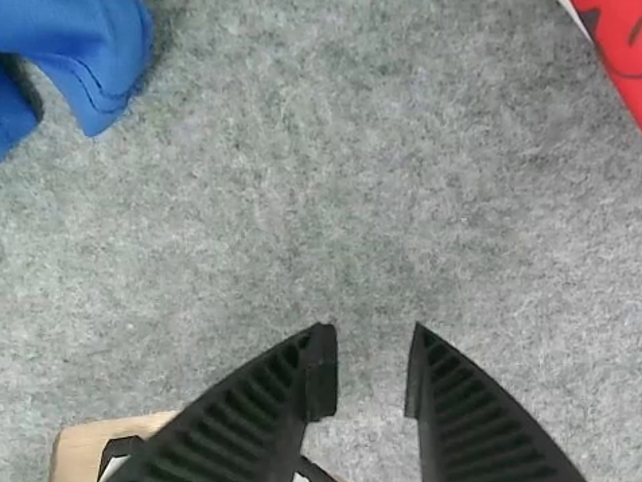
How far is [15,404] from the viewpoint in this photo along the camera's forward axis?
0.27 m

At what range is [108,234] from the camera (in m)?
0.23

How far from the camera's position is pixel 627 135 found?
0.655ft

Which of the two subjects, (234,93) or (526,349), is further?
(526,349)

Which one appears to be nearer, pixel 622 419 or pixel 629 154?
pixel 629 154

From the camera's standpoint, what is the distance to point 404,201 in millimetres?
215

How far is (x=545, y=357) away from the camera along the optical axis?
0.23 m

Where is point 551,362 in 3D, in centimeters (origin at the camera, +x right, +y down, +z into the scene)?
(9.2, 4.9, 23.5)

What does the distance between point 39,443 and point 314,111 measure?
0.19 metres

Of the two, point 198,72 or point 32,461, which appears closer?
point 198,72

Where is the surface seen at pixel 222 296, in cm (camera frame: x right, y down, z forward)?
(-3.8, 2.2, 23.8)

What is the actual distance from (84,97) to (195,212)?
0.170 ft

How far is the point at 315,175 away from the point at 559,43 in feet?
0.30

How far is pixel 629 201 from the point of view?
8.20 inches

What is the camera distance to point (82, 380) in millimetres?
260

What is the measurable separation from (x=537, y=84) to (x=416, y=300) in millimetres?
89

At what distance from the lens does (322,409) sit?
0.13 m
